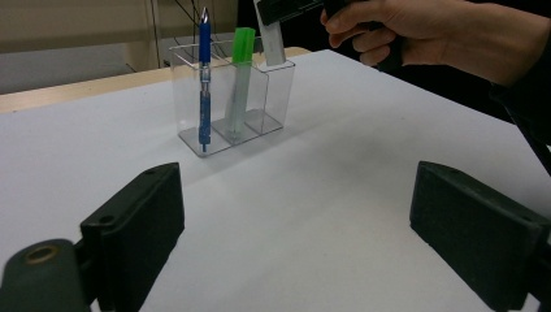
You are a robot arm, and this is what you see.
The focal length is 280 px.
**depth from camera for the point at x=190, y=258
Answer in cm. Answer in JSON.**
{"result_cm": 21.3}

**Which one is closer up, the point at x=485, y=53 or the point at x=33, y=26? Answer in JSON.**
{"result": "point at x=485, y=53"}

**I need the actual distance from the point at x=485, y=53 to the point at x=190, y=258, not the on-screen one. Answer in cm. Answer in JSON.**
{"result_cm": 30.0}

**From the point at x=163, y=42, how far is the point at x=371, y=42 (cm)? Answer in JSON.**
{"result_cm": 167.0}

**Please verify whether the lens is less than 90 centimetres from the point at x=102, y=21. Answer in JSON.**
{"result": false}

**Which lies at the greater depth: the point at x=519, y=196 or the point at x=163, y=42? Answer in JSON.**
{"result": "point at x=163, y=42"}

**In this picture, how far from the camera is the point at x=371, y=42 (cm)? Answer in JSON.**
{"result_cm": 27.1}

